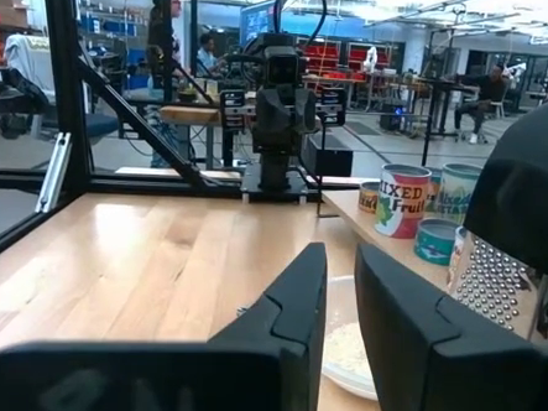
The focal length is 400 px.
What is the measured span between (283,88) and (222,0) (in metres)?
3.94

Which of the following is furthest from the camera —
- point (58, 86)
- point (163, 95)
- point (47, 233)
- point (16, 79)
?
point (163, 95)

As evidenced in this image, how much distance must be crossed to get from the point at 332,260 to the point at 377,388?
0.47m

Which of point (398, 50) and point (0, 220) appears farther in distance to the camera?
point (398, 50)

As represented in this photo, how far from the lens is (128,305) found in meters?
0.43

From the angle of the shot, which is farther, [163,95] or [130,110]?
[163,95]

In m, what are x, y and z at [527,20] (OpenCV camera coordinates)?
(2.788, -2.034, 4.128)

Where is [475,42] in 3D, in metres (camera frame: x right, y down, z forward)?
(2.319, -1.870, 4.378)

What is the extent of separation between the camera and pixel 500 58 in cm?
431.9

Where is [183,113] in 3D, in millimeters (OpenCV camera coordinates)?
(-413, -428, 1880)

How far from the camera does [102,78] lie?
0.72 meters

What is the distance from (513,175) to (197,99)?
2.07 metres

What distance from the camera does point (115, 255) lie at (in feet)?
1.75

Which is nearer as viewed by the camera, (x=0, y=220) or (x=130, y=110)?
(x=0, y=220)

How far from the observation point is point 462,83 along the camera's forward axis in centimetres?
440.9

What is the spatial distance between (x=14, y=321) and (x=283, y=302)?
424 millimetres

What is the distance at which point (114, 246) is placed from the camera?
1.829 feet

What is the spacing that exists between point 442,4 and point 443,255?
16.129ft

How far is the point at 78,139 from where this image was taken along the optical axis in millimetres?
739

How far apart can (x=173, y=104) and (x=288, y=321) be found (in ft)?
6.87

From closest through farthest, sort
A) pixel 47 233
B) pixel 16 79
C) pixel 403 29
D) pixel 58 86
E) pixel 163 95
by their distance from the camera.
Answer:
pixel 47 233
pixel 58 86
pixel 16 79
pixel 163 95
pixel 403 29

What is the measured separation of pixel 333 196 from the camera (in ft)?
2.20

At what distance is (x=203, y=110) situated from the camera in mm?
1926
